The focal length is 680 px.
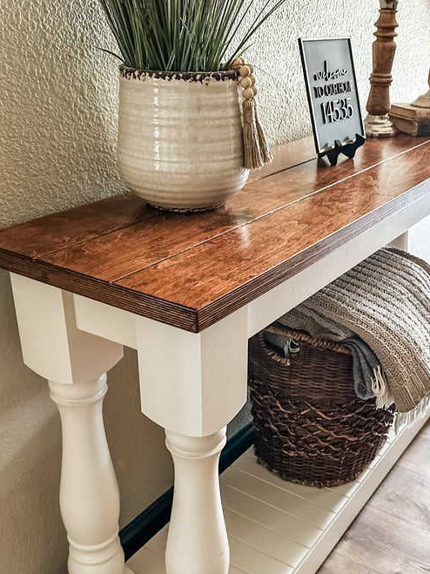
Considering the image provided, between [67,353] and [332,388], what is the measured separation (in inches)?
24.4

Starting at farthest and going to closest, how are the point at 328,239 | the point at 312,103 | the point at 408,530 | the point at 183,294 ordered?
the point at 408,530
the point at 312,103
the point at 328,239
the point at 183,294

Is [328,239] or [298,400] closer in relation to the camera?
[328,239]

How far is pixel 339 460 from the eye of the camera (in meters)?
1.48

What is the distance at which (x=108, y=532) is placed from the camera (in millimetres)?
1134

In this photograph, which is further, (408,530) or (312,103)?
(408,530)

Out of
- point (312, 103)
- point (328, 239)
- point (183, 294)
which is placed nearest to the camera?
point (183, 294)

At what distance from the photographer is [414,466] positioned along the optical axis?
1760 mm

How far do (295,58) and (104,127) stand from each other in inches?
25.4

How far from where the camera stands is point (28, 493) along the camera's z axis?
1168 mm

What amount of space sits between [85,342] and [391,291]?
707 mm

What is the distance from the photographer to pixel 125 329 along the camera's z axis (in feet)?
2.87

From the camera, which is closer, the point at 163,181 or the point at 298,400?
the point at 163,181

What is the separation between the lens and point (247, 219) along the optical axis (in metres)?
1.03

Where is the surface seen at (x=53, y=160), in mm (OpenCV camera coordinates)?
(-247, -193, 1078)

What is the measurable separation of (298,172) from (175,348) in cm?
62

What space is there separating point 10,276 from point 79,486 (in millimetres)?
352

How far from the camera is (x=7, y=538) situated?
1148 millimetres

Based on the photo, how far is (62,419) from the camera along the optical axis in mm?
1064

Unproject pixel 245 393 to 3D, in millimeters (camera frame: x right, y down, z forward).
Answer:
(41, 142, 896)

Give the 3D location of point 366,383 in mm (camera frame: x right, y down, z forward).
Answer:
(297, 189, 1301)

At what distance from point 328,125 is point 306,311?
0.37 metres

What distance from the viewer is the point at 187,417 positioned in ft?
2.74
